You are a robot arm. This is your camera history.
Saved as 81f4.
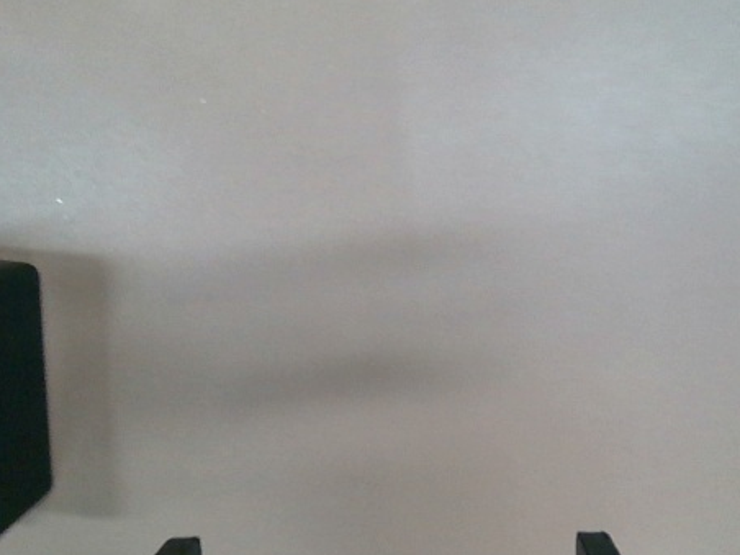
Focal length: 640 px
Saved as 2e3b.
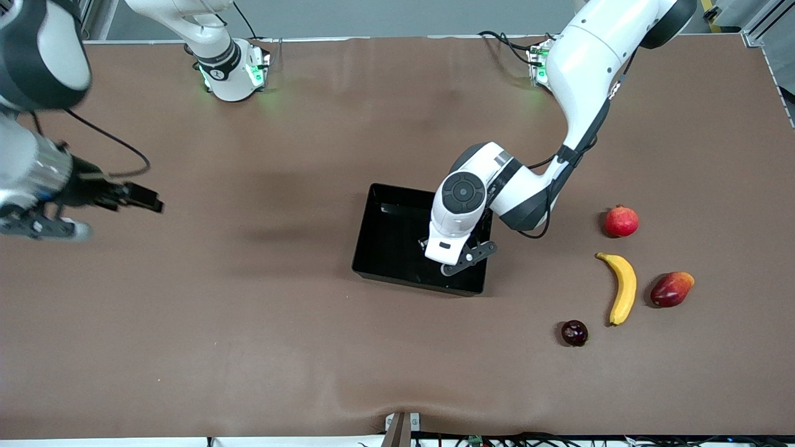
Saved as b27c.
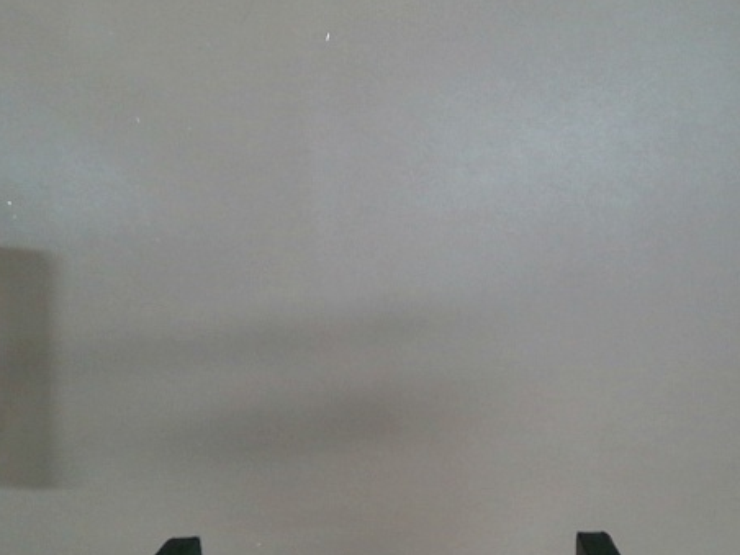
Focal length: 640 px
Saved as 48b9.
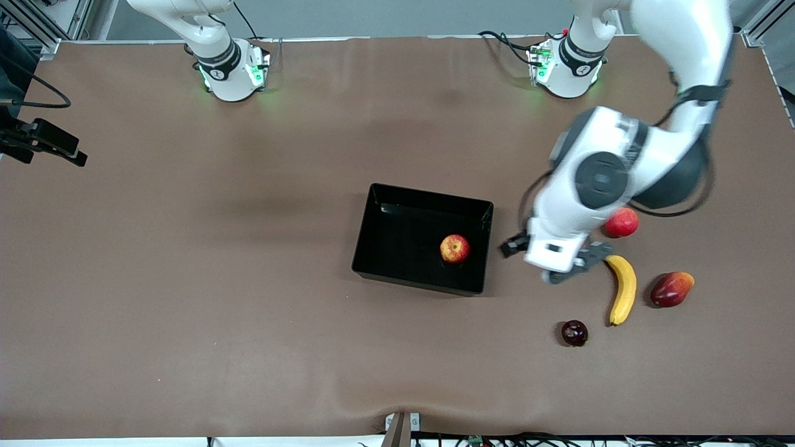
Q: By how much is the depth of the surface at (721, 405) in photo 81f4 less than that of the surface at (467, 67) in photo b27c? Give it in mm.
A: 114
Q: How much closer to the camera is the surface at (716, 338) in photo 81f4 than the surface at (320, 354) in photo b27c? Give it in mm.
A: 162
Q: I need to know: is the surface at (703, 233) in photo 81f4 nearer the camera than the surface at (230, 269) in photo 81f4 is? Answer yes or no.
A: Yes
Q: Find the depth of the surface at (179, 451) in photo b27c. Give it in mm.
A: 669
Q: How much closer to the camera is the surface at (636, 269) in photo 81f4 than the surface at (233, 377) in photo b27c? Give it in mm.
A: 170
